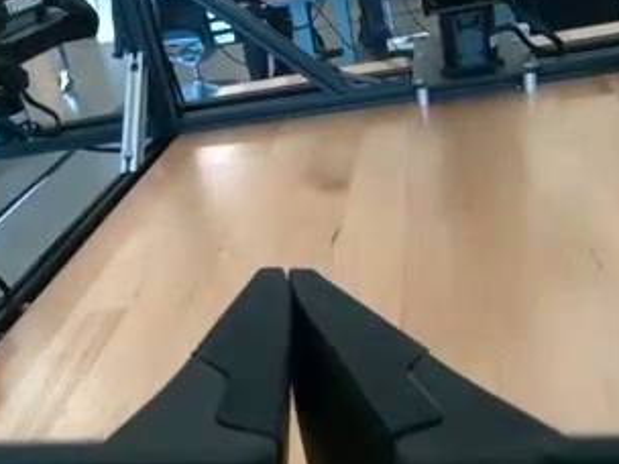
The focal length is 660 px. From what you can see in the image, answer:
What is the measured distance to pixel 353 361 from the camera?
0.074 meters

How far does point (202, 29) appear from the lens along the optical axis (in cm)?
76.1

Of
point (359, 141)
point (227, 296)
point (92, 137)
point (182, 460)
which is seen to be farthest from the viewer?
point (92, 137)

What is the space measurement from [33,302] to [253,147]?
292 millimetres

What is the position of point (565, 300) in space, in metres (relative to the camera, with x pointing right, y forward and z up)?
(0.137, 0.378, -0.036)

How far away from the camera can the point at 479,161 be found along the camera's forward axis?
1.816 ft

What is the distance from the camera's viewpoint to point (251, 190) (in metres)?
0.584

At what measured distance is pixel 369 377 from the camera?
2.77 inches

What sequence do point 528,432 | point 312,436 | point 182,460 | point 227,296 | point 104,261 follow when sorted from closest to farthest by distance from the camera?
point 182,460, point 528,432, point 312,436, point 227,296, point 104,261

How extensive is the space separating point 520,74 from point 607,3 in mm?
1919

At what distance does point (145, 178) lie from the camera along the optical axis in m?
0.655

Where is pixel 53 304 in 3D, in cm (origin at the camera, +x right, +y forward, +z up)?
(-18.8, 46.6, -5.3)

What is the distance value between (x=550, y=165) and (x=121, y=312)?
341mm

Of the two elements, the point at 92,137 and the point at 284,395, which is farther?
the point at 92,137

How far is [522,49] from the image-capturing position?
707mm

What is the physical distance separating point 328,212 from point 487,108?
0.229m

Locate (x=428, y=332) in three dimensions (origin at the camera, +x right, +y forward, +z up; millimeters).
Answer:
(63, 372, -54)

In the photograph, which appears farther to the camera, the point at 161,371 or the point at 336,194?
the point at 336,194

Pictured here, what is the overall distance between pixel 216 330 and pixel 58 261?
0.489m

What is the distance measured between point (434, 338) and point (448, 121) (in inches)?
12.99

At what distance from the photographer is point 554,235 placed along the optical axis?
0.437 metres

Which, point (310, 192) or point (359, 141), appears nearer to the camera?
point (310, 192)

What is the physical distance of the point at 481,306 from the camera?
38.4cm
